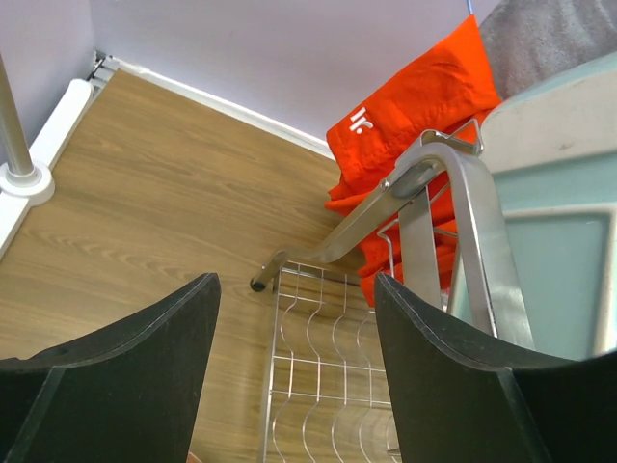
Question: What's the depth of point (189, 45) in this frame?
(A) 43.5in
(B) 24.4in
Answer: B

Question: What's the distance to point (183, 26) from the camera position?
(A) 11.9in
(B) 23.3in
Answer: B

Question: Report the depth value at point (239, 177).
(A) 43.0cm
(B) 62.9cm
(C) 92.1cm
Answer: B

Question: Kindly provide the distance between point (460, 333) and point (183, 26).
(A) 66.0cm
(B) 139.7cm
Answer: A

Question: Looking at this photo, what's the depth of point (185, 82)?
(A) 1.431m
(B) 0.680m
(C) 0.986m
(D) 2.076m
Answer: B

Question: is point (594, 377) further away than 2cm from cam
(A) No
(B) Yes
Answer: B

